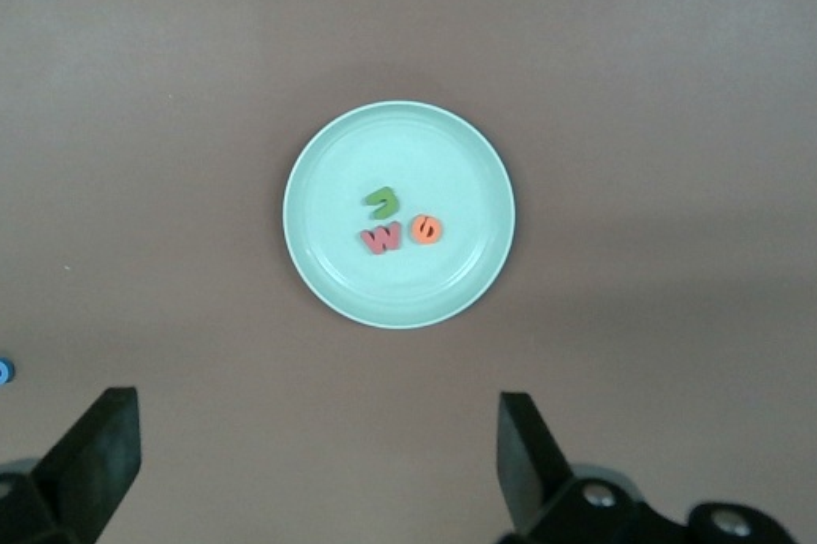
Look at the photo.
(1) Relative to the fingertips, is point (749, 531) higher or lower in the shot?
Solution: Point (749, 531) is lower in the shot.
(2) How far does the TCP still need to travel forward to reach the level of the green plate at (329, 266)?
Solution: About 37.9 cm, forward only.
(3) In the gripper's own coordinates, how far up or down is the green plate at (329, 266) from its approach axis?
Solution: The gripper should go 5.9 cm down.
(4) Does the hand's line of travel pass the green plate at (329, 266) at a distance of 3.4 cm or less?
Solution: nope
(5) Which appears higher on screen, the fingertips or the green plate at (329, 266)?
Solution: In the photo, the green plate at (329, 266) appears higher than the fingertips.
